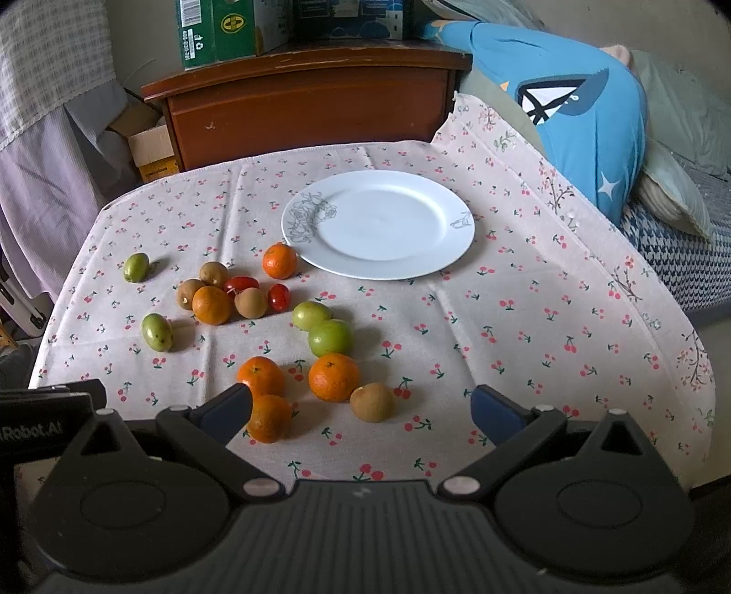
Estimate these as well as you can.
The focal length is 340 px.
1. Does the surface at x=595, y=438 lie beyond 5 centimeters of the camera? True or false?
true
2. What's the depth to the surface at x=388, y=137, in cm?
49.7 centimeters
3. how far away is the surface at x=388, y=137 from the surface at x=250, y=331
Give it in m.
0.396 meters
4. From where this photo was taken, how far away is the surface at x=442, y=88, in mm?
440 millimeters
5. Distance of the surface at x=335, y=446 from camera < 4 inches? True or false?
false
